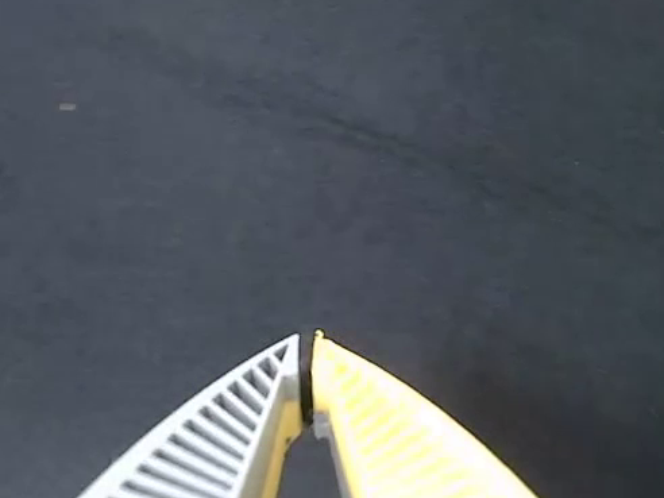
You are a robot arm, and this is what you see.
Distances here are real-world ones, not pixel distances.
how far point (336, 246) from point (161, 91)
It comes to 89 mm.

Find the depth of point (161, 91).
That's 227 mm.

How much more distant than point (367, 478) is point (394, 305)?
About 104 mm further away.

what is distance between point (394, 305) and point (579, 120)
Approximately 93 mm.

